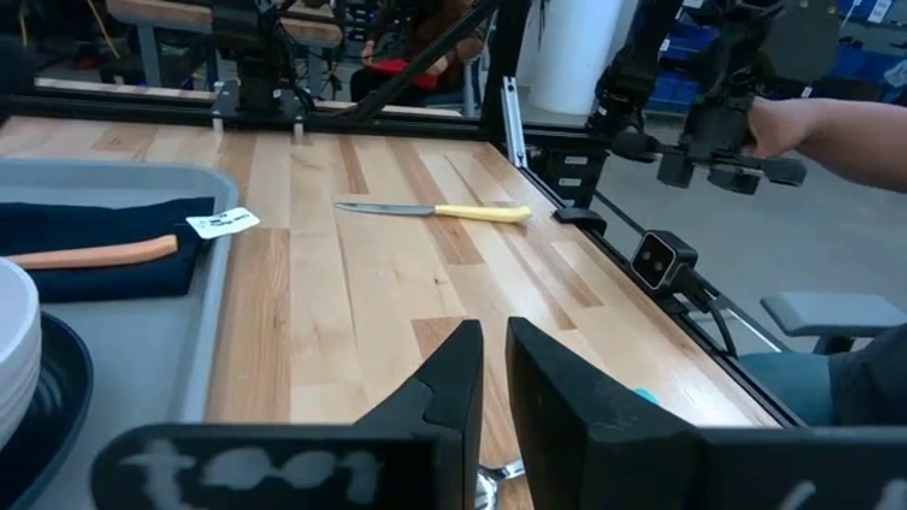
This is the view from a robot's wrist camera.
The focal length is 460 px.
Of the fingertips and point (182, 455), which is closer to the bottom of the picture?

Point (182, 455) is closer to the bottom edge than the fingertips.

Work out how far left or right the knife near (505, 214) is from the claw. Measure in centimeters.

Just about 4.3 centimeters right.

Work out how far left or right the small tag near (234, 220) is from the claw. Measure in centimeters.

Just about 19.8 centimeters left.

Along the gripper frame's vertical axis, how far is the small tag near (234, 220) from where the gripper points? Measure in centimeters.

Go 4.5 centimeters down.

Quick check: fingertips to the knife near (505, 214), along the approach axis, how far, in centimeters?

It's 41.0 centimeters.

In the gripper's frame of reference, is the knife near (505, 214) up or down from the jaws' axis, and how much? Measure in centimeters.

You'd move 7.4 centimeters down.

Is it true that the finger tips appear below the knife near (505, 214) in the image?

Yes.

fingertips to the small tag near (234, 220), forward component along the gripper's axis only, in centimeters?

Still 27.6 centimeters.

